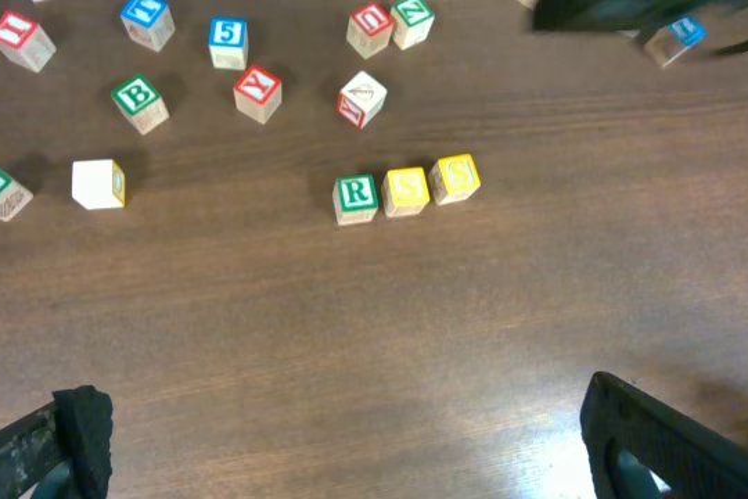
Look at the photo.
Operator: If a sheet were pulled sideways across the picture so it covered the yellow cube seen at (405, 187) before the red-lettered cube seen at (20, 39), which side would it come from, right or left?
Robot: right
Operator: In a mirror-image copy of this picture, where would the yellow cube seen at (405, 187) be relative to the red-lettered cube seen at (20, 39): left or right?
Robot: left
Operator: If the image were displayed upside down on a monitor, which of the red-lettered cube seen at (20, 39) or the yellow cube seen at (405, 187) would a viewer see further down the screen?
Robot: the red-lettered cube
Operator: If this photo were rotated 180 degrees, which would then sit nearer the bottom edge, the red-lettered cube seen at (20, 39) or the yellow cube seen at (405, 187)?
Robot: the red-lettered cube
